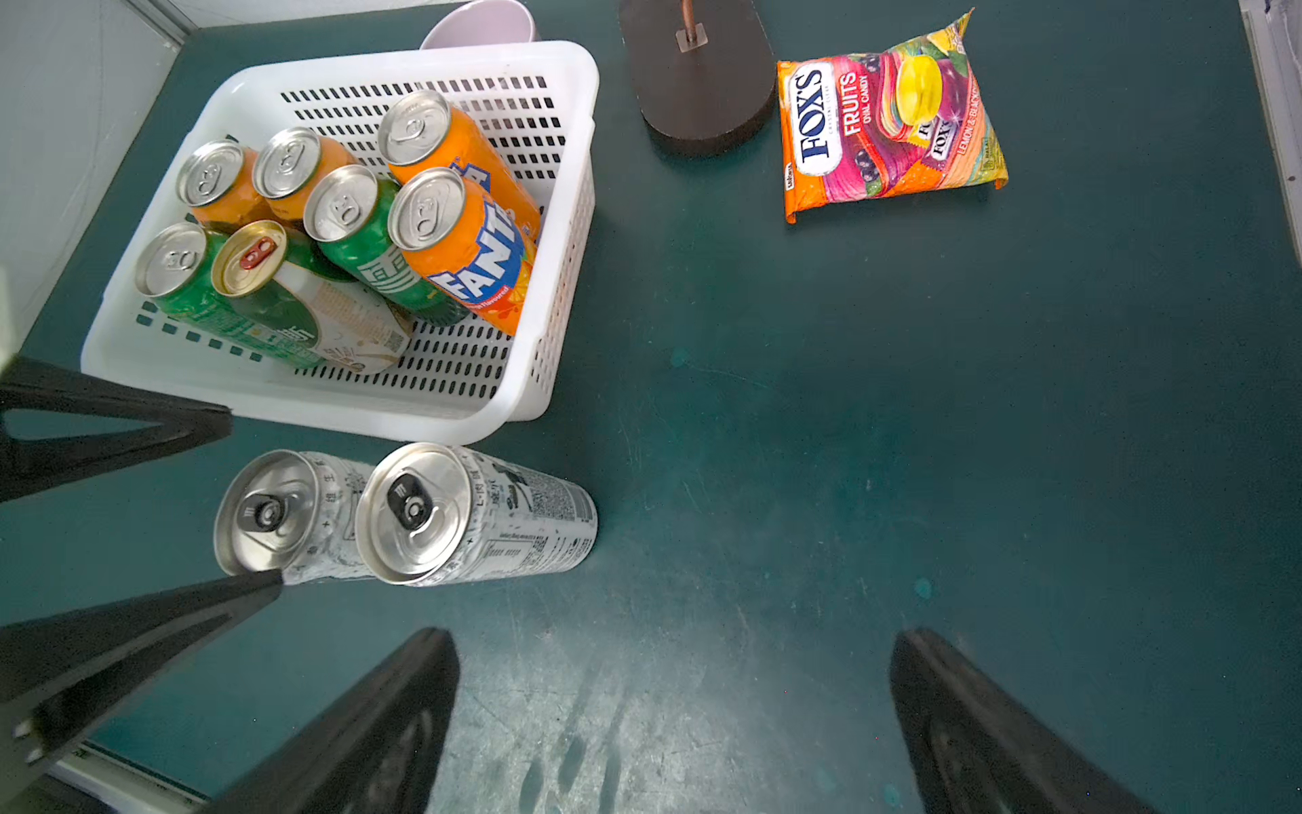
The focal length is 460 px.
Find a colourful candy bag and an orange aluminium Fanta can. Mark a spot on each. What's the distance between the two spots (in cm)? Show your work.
Colourful candy bag: pixel (888, 128), depth ≈ 33.7 cm
Orange aluminium Fanta can: pixel (458, 239), depth ≈ 27.3 cm
Offset in the image plane ≈ 30.5 cm
Depth offset = 33.7 - 27.3 = 6.4 cm
Distance = sqrt(offset in the image plane^2 + depth offset^2) = sqrt(30.5^2 + 6.4^2) = 31.2 cm
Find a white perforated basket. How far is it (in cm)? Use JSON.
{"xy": [468, 380], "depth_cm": 37.8}
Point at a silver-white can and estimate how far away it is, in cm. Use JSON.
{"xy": [458, 515], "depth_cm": 19.0}
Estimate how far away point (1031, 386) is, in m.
0.30
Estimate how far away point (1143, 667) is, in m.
0.25
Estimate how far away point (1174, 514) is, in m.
0.26
